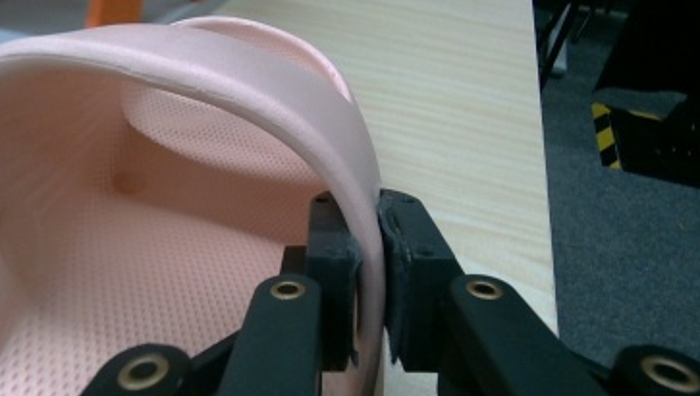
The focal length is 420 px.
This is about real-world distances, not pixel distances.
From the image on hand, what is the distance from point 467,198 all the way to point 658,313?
0.943 m

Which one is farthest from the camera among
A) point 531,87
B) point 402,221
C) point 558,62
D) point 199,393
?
point 558,62

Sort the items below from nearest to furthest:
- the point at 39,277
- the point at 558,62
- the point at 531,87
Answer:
the point at 39,277 → the point at 531,87 → the point at 558,62

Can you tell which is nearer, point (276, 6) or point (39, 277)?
point (39, 277)

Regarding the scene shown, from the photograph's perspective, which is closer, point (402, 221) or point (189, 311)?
point (402, 221)

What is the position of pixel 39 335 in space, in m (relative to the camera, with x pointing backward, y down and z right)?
(-0.103, 0.035, -0.080)

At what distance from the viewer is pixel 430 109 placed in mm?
240

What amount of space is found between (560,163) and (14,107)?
1.305 m

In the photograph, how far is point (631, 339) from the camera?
85.0 cm

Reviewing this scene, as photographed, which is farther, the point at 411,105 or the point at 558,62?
the point at 558,62

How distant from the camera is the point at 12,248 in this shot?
9.9cm

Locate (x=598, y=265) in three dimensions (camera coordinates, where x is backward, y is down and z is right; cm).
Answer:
(-96.8, 15.1, 55.5)

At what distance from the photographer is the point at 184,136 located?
164 mm

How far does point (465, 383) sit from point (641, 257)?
3.733ft

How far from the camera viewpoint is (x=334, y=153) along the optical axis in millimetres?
78

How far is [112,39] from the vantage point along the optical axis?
0.076 m

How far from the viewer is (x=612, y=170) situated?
3.955ft

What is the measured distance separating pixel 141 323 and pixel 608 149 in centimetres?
140.9

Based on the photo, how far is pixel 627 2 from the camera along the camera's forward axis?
202.7cm

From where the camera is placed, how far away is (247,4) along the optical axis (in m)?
0.316

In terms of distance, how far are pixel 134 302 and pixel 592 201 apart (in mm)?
1207

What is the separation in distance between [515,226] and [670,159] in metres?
1.344

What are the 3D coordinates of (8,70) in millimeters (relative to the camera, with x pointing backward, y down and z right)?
(-75, -24, -65)
